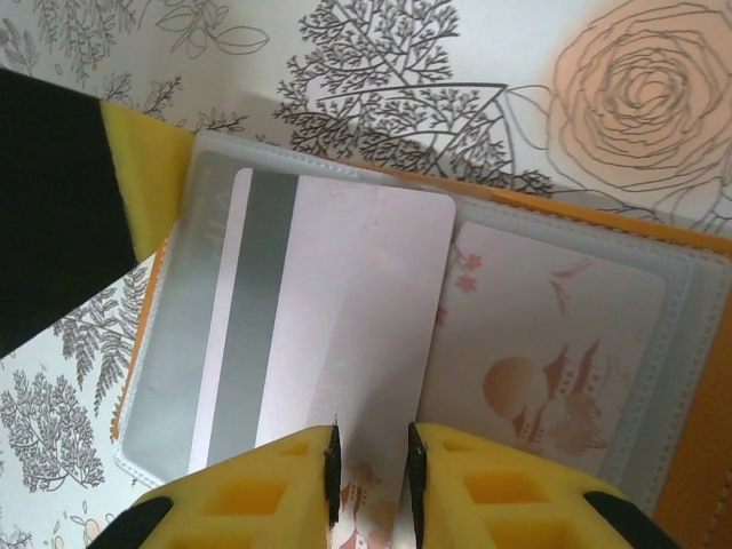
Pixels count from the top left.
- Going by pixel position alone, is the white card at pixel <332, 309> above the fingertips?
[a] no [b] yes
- [b]
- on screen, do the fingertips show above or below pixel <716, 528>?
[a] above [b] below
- [a]
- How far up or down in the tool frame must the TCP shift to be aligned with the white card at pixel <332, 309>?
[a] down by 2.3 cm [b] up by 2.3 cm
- [b]
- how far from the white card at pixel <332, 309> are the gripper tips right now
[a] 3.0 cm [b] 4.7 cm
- [a]
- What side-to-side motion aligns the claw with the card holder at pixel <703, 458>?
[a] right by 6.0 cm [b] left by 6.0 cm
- [a]
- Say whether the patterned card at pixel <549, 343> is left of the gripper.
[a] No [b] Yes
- [a]
